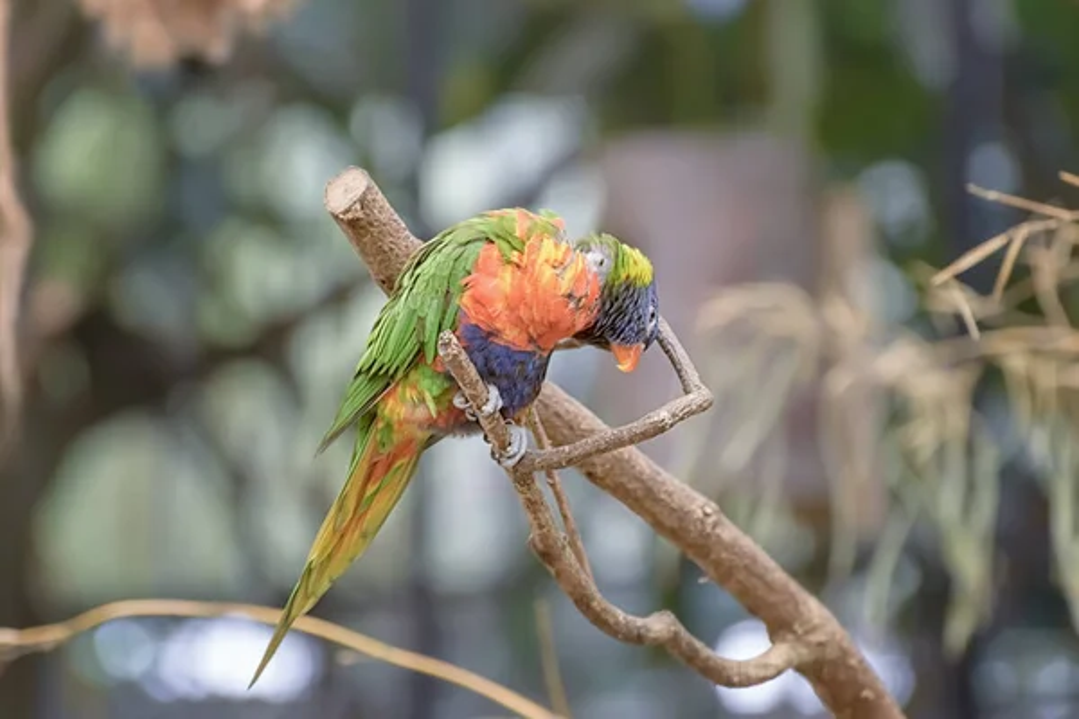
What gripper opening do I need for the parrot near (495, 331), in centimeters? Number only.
8.3
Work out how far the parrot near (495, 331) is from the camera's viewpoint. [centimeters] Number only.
83.6
